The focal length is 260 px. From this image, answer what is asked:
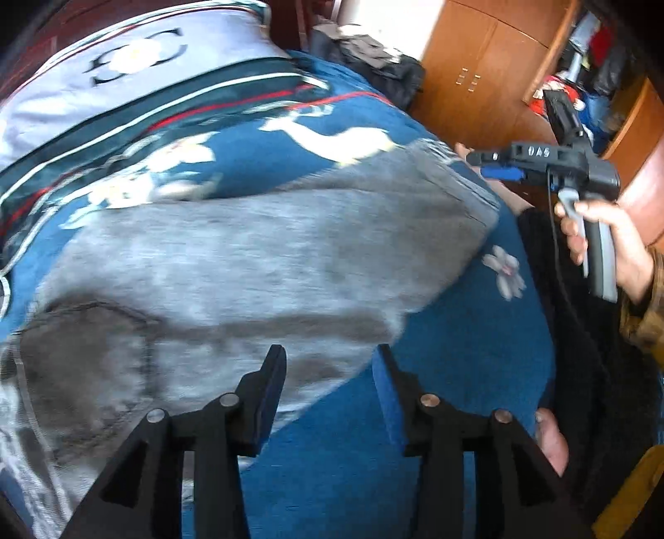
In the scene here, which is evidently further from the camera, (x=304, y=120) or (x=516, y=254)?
(x=304, y=120)

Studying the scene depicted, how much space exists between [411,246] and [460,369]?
0.12 m

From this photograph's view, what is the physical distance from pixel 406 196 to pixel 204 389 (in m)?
0.27

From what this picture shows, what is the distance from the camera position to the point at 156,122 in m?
0.25

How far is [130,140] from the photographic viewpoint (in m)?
0.24

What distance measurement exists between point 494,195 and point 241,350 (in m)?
0.46

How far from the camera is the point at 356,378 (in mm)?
176

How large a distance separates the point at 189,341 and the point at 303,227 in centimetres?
12.6

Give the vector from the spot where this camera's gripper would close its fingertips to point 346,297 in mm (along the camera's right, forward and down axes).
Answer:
(14, 64, -24)

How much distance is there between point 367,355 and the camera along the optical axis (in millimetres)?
184

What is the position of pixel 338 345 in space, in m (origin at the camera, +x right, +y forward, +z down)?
(0.008, 0.180, 0.045)

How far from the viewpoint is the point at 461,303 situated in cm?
22.8

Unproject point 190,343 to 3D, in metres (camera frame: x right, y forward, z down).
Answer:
(-0.097, 0.157, 0.042)

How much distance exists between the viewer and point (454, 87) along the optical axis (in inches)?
38.98

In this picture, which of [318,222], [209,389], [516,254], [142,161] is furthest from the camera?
[516,254]

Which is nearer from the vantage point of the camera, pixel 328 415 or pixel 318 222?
pixel 328 415

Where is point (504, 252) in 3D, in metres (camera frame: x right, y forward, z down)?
(0.242, 0.287, -0.042)

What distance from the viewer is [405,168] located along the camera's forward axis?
1.020 ft

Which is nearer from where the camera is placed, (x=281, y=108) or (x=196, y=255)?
(x=196, y=255)

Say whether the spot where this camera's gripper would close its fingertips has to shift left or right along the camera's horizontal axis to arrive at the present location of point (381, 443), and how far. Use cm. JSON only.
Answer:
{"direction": "right", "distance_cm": 3.8}

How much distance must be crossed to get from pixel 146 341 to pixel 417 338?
21.2cm

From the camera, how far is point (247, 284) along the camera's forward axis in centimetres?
17.9

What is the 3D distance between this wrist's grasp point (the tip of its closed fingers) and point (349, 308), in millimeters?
66

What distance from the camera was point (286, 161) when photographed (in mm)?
285

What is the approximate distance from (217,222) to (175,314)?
0.08 m

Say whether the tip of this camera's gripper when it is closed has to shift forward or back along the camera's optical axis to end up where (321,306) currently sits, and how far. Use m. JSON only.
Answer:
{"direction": "forward", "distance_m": 0.057}

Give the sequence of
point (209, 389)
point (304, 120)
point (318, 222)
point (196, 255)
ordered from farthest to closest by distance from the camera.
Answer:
point (304, 120), point (318, 222), point (196, 255), point (209, 389)
